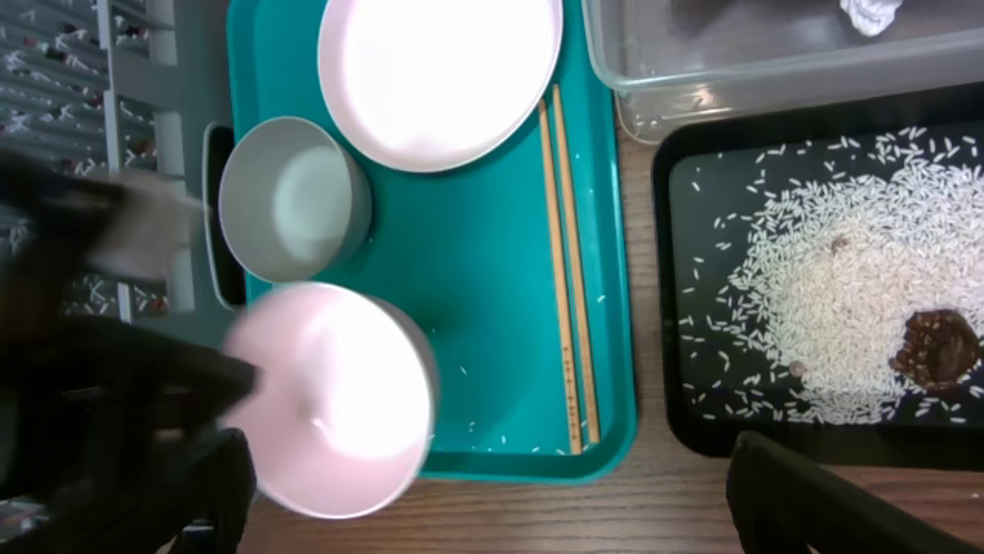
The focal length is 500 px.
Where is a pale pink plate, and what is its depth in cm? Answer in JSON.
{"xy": [332, 417], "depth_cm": 28.7}
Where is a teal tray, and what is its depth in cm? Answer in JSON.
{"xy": [452, 260], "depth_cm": 36.3}
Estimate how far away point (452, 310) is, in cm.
36.4
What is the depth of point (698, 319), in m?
0.310
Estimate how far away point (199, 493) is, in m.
0.078
